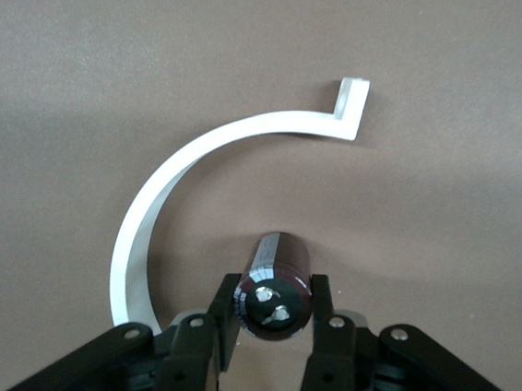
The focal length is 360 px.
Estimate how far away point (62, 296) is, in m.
0.17
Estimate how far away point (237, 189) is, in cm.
17.2
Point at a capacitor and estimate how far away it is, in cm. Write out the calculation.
Pixel: (273, 290)
Edge pixels: (237, 286), (310, 286)
Apparent span = 310 - 237 = 73 px
True span: about 2.7 cm
Depth = focal length * true span / apparent span = 360 * 2.7 / 73 = 13.3 cm
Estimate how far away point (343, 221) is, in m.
0.18
